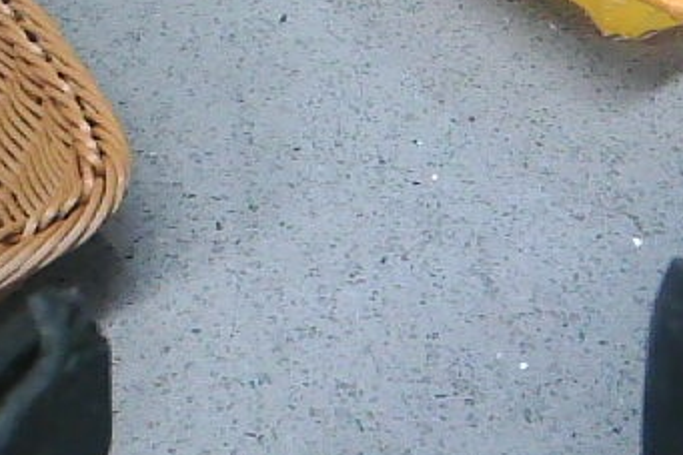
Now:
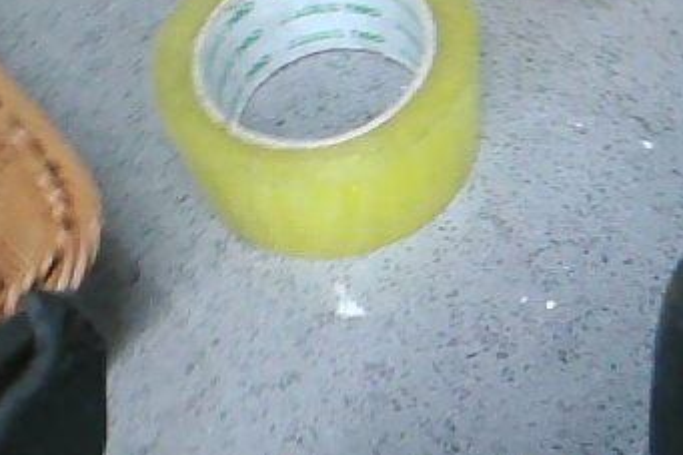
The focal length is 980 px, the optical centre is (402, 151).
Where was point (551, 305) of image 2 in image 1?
[524, 366]
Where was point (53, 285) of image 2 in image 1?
[68, 227]
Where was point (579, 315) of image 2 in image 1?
[549, 381]
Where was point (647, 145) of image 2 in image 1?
[637, 242]
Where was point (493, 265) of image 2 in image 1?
[475, 317]
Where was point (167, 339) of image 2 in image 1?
[147, 321]
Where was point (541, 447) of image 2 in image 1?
out of view
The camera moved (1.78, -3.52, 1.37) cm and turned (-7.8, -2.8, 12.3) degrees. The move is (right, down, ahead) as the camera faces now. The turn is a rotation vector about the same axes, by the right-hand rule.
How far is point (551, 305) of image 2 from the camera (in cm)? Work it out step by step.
In image 1: (524, 366)
Lens distortion: small
Corrected for the turn = (524, 366) rotated by (7.8, 2.8, -12.3) degrees = (599, 196)
Shift in y = 196 - 305 = -109 px
Pixels from centre = 196 - 151 = 45 px
Depth = (focal length * move down - pixels from centre * move ahead) / shift = (980 * (-3.52) - 45 * 1.37) / (-109) = (-3449.6 - 61.65) / (-109) = -3511.25 / (-109) = 32.2 cm
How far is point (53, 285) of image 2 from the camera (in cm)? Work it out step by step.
In image 1: (68, 227)
Lens distortion: small
Corrected for the turn = (68, 227) rotated by (7.8, 2.8, -12.3) degrees = (131, 157)
Shift in y = 157 - 285 = -128 px
Pixels from centre = 157 - 151 = 6 px
Depth = (focal length * move down - pixels from centre * move ahead) / shift = (980 * (-3.52) - 6 * 1.37) / (-128) = (-3449.6 - 8.22) / (-128) = -3457.82 / (-128) = 27.0 cm
